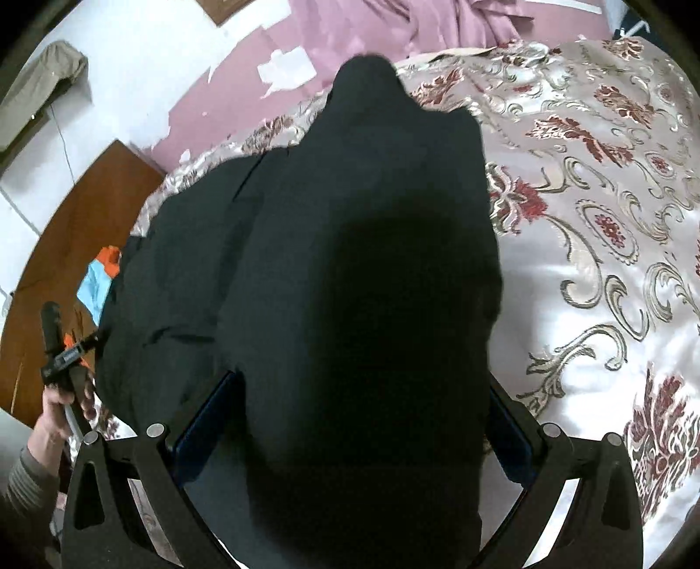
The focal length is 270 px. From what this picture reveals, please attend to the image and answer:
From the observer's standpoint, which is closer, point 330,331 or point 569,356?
point 330,331

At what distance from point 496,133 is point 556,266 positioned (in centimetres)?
17.6

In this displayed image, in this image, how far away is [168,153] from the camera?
3.419 feet

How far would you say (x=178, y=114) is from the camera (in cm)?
83.2

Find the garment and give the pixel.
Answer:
[350,219]

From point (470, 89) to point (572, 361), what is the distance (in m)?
0.42

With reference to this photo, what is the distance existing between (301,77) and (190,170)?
1.752ft

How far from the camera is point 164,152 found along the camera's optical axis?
3.402 ft

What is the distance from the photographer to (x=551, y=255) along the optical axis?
0.444ft

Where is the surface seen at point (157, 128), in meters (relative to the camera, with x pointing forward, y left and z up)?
(0.884, 0.976, 0.842)

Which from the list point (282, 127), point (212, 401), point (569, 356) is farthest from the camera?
point (282, 127)

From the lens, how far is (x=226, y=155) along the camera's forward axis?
2.144 feet

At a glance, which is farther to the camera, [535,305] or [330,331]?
[535,305]

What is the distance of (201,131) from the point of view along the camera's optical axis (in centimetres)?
92.4

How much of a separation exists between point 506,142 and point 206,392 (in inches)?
12.30

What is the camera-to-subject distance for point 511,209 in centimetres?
15.3

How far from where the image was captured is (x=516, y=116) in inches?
11.67

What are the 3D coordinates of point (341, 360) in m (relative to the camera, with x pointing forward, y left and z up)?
(0.090, 0.004, -0.022)
